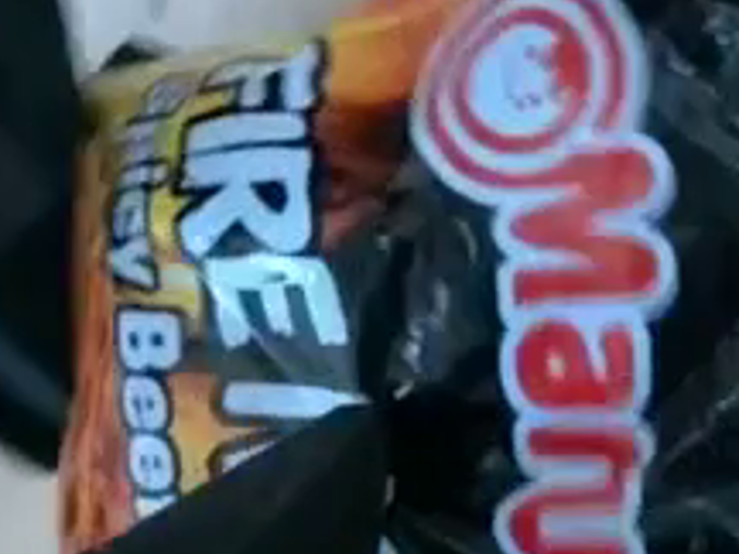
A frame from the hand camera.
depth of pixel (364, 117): 0.115 m.
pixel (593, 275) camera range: 0.099 m.
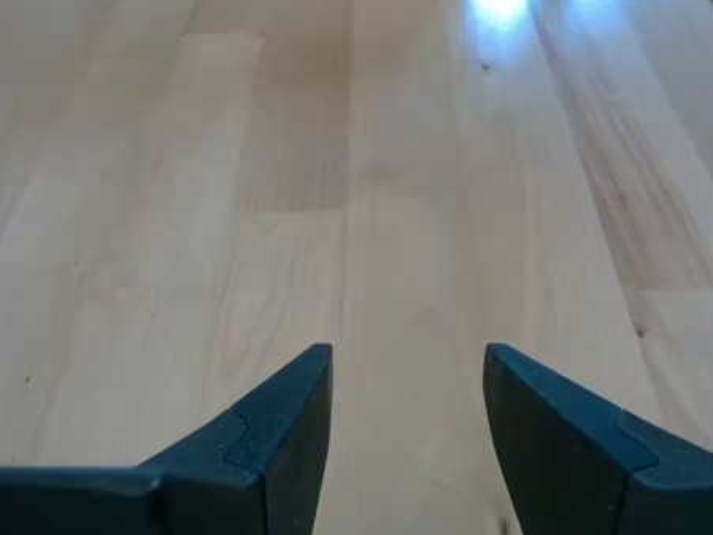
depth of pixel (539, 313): 0.173 m.
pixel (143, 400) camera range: 0.164 m.
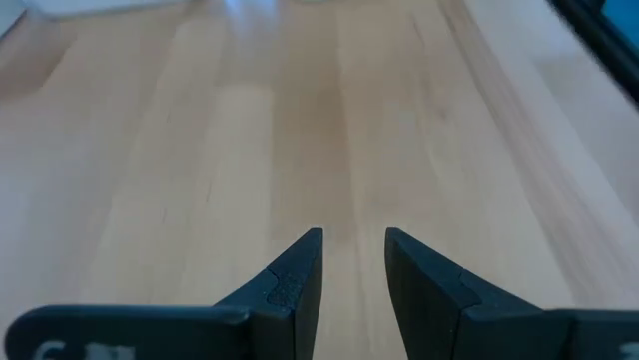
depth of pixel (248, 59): 0.262 m.
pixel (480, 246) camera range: 0.164 m.
